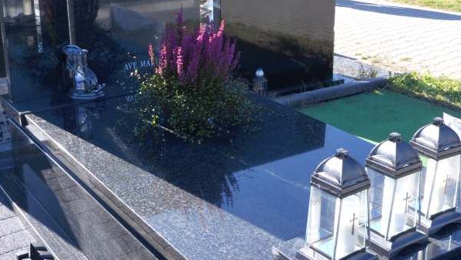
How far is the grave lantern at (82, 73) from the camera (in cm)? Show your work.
Edges: (76, 44), (84, 100)
True span ≈ 27.7 cm
Span in the image = √((84 - 76)² + (100 - 44)²) = 57 px
Focal length ≈ 640 px
Distance = focal length · true span / span in the image = 640 · 27.7 / 57 = 311.0 cm
